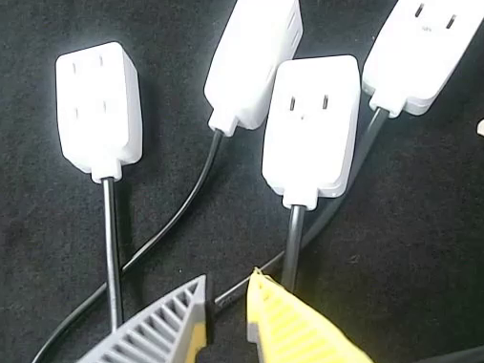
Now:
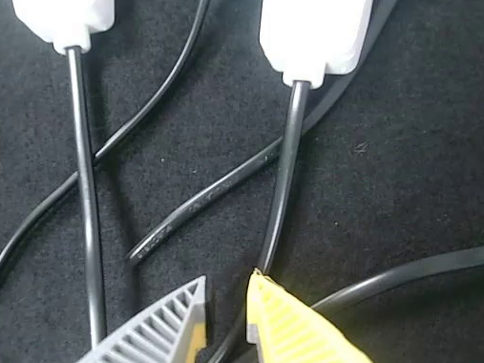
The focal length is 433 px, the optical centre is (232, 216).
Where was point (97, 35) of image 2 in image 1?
[127, 167]
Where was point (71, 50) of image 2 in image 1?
[105, 180]
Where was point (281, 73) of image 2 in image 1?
[281, 196]
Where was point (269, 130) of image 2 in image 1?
[273, 244]
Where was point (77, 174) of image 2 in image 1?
[106, 284]
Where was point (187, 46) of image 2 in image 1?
[203, 173]
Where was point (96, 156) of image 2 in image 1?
[123, 268]
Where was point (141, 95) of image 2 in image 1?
[163, 215]
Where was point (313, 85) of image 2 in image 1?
[308, 208]
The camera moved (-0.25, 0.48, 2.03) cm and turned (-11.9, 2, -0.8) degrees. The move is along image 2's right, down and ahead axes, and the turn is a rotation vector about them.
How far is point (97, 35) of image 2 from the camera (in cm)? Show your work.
Same point in image 1: (127, 167)
Lens distortion: small
Without the rotation = (127, 167) rotated by (11.9, -2, 0.8) degrees = (107, 70)
Shift in y = 70 - 35 = 35 px
Pixels from centre = 70 - 216 = -146 px
Depth = (focal length · move down - pixels from centre · move ahead) / shift = (433 · 0.48 - (-146) · 2.03) / 35 = (207.84 - (-296.38)) / 35 = 504.22 / 35 = 14.4 cm
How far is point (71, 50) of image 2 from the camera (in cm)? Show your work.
Same point in image 1: (105, 180)
Lens distortion: small
Without the rotation = (105, 180) rotated by (11.9, -2, 0.8) degrees = (84, 84)
Shift in y = 84 - 50 = 34 px
Pixels from centre = 84 - 216 = -132 px
Depth = (focal length · move down - pixels from centre · move ahead) / shift = (433 · 0.48 - (-132) · 2.03) / 34 = (207.84 - (-267.96)) / 34 = 475.8 / 34 = 14.0 cm
